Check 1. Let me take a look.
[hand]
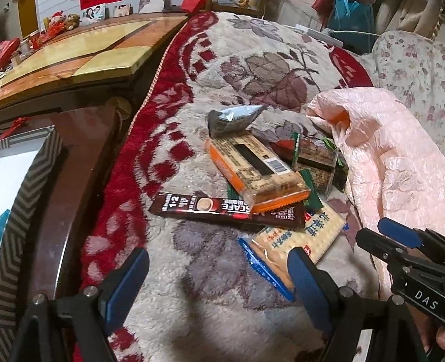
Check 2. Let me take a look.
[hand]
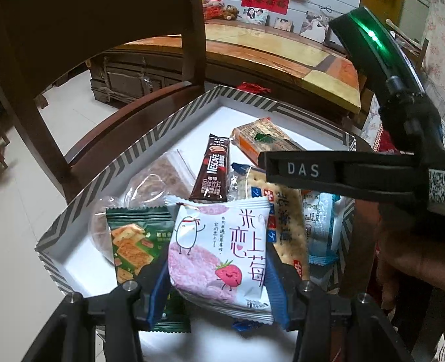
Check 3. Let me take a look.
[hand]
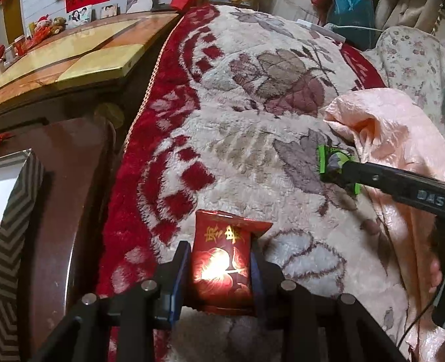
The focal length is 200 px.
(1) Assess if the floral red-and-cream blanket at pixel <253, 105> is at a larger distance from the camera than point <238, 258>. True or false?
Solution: true
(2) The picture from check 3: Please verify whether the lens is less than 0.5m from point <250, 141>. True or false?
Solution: true
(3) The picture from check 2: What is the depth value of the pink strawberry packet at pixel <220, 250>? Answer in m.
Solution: Looking through the camera, the pink strawberry packet at pixel <220, 250> is about 0.099m away.
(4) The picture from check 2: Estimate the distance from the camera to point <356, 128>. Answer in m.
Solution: The estimated depth of point <356, 128> from the camera is 1.187m.
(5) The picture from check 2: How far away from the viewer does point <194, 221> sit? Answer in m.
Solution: The range from the camera to point <194, 221> is 0.105m.
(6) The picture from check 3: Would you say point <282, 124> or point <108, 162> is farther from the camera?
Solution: For point <282, 124> versus point <108, 162>, the deeper object is point <282, 124>.
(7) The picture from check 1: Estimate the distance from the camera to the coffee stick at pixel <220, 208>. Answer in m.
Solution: Judging by eye, the coffee stick at pixel <220, 208> is 0.182m from the camera.
